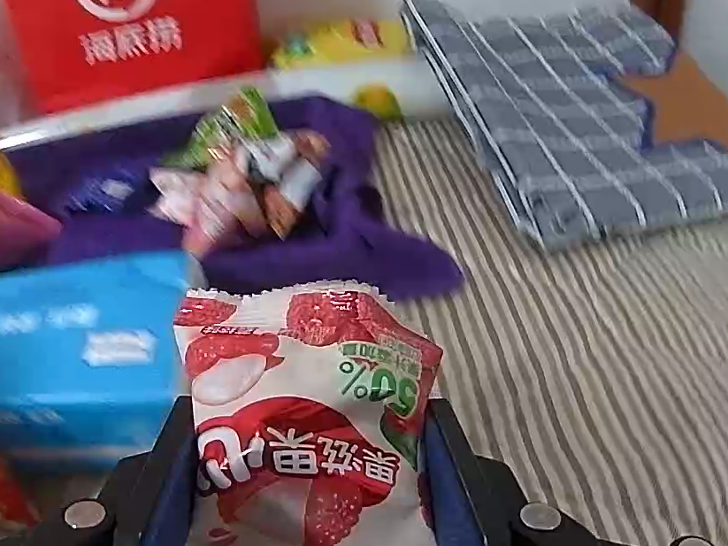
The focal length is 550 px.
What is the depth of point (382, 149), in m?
0.415
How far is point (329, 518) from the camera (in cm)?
9.9
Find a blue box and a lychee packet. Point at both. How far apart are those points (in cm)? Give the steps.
Blue box: at (58, 365), depth: about 19.3 cm
Lychee packet: at (309, 384), depth: about 10.5 cm
Difference across the image: about 9.9 cm
Depth difference = 19.3 - 10.5 = 8.8 cm
Straight-line distance = sqrt(difference across the image^2 + depth difference^2) = sqrt(9.9^2 + 8.8^2) = 13.2 cm
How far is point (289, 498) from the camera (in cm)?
9.9
